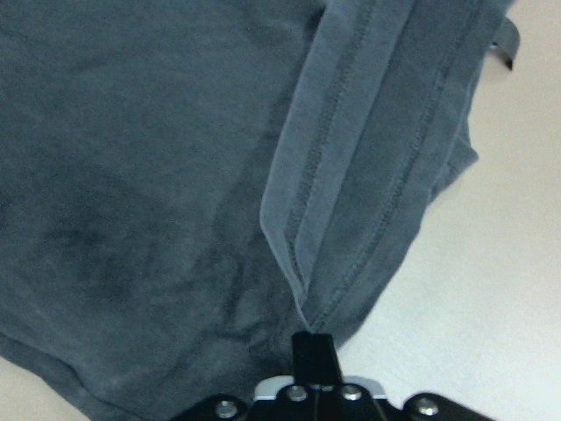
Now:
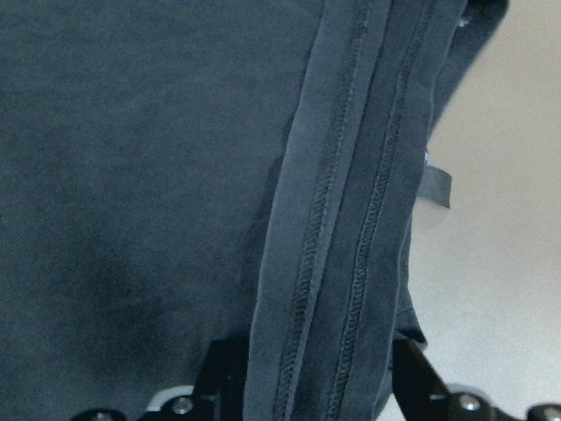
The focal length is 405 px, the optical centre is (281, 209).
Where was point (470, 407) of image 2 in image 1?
on the gripper
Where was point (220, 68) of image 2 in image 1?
out of view
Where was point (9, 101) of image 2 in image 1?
out of view
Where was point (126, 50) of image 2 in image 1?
out of view
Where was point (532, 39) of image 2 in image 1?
out of view
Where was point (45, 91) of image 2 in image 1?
out of view
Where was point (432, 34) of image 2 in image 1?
out of view
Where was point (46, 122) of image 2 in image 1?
out of view
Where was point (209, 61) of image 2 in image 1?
out of view
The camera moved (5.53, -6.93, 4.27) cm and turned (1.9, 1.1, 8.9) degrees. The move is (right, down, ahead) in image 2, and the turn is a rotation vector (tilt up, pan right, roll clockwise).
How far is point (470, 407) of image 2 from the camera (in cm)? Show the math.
In image 1: it moves with the camera, so can't triangulate
Estimated depth ≈ 10.2 cm
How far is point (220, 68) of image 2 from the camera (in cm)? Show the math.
In image 1: out of view, so can't triangulate
Estimated depth ≈ 18.2 cm
